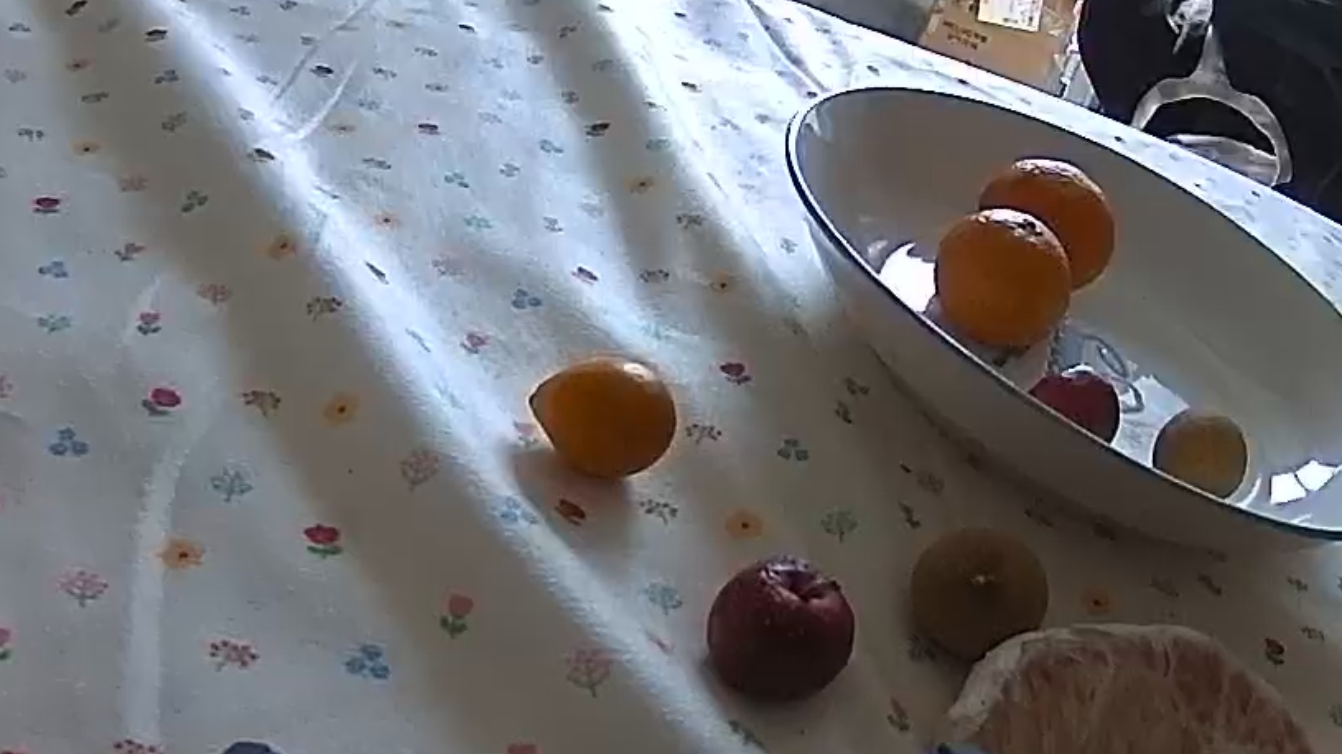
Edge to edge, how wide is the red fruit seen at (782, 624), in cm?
~2.6 centimetres
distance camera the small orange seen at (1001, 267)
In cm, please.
~31.5 centimetres
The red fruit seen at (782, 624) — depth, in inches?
~8.3 inches
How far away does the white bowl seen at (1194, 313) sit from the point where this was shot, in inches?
~14.7 inches
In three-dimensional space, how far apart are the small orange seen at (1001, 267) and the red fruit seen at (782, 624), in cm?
~15.2 centimetres
